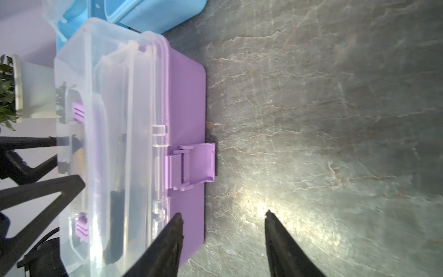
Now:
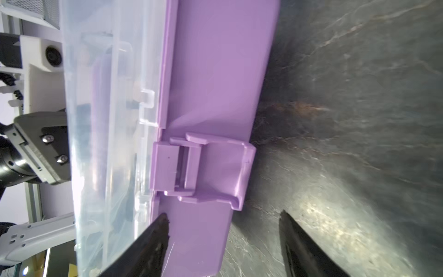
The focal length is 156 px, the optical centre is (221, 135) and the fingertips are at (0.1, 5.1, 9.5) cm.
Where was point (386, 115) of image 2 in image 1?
[241, 124]
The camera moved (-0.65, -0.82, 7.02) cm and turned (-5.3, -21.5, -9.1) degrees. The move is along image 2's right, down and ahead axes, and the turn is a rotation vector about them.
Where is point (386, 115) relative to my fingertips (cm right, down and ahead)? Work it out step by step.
In image 1: (241, 124)
Lens distortion: small
Corrected for the turn = (241, 124) rotated by (5.3, 21.5, 9.1) degrees = (310, 116)
Shift in x = 310 - 386 = -76 px
Pixels from centre = 310 - 221 = 89 px
Depth = (focal length × move right - pixels from centre × move ahead) / shift = (156 × (-0.65) - 89 × 7.02) / (-76) = (-101.4 - 624.78) / (-76) = -726.18 / (-76) = 9.6 cm
Right of the camera ≈ 10.3 cm
Down from the camera ≈ -1.1 cm
From the fingertips = (right, down, depth) - fingertips = (10.3, -1.1, 9.6) - (0.1, 5.1, 9.5) = (10.2, -6.2, 0.1) cm
Between the fingers? no
